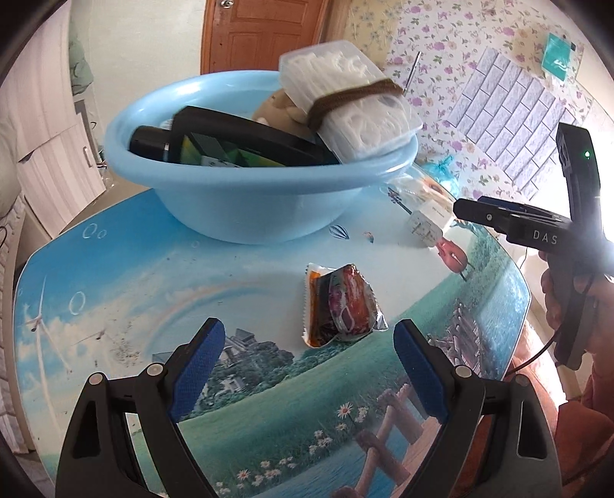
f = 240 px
1. How far is the point at (298,276) from me, looking through this camera, in centimeters? Just the number.
17.2
2. Does the gap between the lens and the round light-blue plastic basin near (246,192) exceed 4 cm? Reply YES or NO.
YES
3. Let me know the depth of the crinkled red-and-orange snack packet near (340,307). [centimeters] Just the number.
13.2
